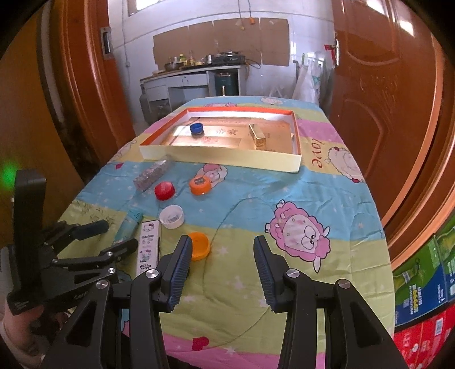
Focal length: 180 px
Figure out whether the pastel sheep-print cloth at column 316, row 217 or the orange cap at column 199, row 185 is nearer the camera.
The pastel sheep-print cloth.

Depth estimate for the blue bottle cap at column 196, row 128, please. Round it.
14in from the camera.

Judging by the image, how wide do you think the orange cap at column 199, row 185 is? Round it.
Approximately 1in.

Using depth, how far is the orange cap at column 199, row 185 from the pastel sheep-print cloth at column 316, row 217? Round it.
It comes to 6in.

